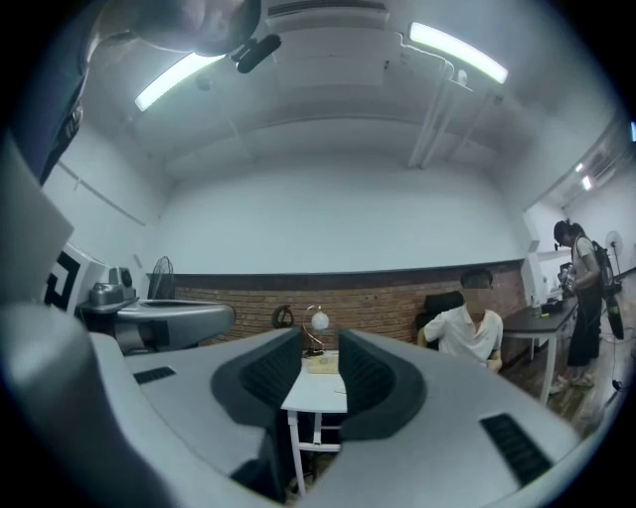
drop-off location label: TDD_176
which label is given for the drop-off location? TDD_176
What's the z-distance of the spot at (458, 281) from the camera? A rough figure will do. 4 feet.
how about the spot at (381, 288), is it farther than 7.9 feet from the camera No.
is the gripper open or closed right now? It's open, with a clear gap between the two jaws.
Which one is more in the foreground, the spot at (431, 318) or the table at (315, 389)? The table at (315, 389).
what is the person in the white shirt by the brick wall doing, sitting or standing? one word Sitting
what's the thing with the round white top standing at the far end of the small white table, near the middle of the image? It's a small table lamp with a round white shade.
